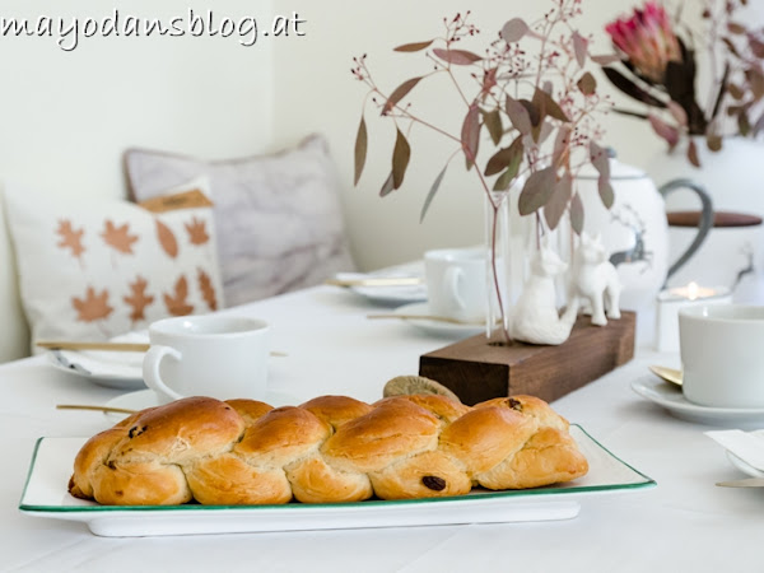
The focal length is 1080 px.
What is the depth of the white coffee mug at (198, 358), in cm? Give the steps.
Endpoints: (144, 358), (269, 358)
Actual span ≈ 9.9 cm
Span in pixels = 269 - 144 = 125 px
Depth = focal length × actual span / span in pixels = 1080 × 9.9 / 125 = 85.5 cm
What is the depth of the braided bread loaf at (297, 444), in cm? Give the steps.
Endpoints: (77, 454), (577, 444)
Actual span ≈ 29.0 cm
Span in pixels = √((577 - 77)² + (454 - 444)²) = 500 px
Depth = focal length × actual span / span in pixels = 1080 × 29.0 / 500 = 62.6 cm
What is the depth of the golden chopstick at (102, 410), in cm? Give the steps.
Endpoints: (55, 406), (137, 411)
Actual span ≈ 6.7 cm
Span in pixels = √((137 - 55)² + (411 - 406)²) = 82 px
Depth = focal length × actual span / span in pixels = 1080 × 6.7 / 82 = 88.2 cm
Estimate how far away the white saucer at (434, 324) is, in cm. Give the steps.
Endpoints: (397, 308), (473, 335)
Actual span ≈ 9.1 cm
Span in pixels = √((473 - 397)² + (335 - 308)²) = 81 px
Depth = focal length × actual span / span in pixels = 1080 × 9.1 / 81 = 121.3 cm
